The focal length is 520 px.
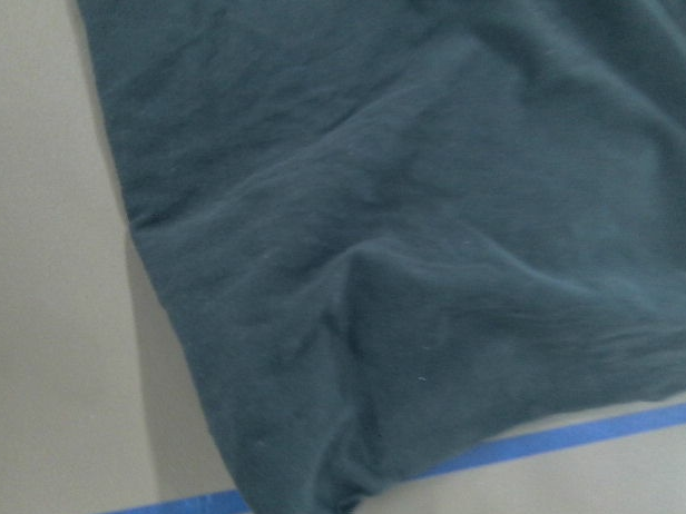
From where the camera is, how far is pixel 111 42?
0.210m

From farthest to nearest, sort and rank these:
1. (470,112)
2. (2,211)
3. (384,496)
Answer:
(470,112)
(384,496)
(2,211)

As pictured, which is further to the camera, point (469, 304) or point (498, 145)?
point (498, 145)

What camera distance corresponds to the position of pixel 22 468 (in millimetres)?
189

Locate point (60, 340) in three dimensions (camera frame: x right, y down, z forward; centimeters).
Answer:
(-10.7, 3.2, 19.6)

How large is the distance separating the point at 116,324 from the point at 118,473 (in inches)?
2.22

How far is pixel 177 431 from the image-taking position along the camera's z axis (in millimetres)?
202

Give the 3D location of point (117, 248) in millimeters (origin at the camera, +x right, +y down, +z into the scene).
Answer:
(-89, -3, 204)

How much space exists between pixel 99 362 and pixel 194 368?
3.5 centimetres

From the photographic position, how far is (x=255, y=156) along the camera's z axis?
0.218 m

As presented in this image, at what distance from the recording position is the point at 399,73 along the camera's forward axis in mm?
238

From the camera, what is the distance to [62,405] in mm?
194

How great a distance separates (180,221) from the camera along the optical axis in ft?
0.686

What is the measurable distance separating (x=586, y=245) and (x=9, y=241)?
0.820 ft

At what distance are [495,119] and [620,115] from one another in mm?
71

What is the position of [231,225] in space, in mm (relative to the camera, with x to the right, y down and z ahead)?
(-45, -13, 211)

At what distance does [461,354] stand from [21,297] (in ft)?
0.581

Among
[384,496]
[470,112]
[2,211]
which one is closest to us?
[2,211]

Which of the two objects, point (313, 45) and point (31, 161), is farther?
point (313, 45)

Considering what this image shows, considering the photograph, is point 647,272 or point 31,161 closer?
point 31,161

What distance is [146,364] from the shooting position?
0.664 feet

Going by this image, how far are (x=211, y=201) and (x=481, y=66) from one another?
14.4 cm

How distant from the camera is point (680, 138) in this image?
267 millimetres
